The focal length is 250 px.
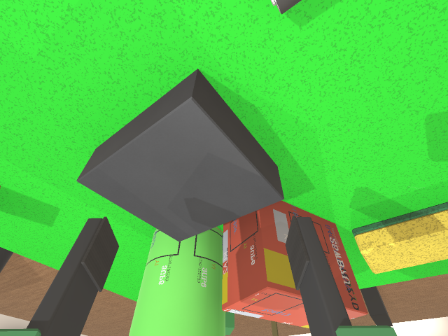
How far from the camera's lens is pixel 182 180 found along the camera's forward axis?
0.15 meters

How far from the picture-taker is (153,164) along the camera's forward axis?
14.0 cm

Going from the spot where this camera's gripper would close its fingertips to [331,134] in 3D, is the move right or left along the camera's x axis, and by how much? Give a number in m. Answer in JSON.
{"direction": "right", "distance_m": 0.083}

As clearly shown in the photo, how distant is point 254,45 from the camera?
125 millimetres

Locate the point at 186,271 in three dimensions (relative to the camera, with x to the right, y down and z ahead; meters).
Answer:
(-0.029, 0.081, 0.193)

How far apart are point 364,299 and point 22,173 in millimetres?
2885

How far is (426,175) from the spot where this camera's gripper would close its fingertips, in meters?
0.18

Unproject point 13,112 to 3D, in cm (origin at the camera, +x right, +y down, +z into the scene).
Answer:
(-13.2, -3.5, 15.4)

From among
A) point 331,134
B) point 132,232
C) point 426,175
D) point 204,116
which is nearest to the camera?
point 204,116

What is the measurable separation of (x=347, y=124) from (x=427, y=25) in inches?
2.37

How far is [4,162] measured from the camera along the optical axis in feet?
0.61

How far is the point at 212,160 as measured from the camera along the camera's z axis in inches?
5.38

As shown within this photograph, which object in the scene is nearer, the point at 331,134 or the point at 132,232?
the point at 331,134

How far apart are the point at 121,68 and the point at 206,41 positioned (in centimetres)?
5.0

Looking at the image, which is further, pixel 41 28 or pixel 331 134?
pixel 331 134

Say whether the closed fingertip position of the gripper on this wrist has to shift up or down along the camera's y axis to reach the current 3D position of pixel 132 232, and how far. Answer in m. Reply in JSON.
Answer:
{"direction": "down", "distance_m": 0.034}

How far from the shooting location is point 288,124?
0.16m

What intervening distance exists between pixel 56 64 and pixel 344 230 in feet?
0.88

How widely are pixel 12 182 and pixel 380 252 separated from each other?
32.1 cm

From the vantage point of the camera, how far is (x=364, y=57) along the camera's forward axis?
12.8 centimetres

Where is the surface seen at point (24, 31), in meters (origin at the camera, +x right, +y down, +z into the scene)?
(-0.099, -0.068, 0.122)

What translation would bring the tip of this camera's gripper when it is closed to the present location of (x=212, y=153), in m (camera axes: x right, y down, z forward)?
(0.005, -0.040, 0.009)

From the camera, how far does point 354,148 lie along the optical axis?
171 mm

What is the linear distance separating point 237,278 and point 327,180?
102 mm

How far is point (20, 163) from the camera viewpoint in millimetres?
185

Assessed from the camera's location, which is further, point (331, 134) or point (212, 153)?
point (331, 134)

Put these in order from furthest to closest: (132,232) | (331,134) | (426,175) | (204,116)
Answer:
(132,232), (426,175), (331,134), (204,116)
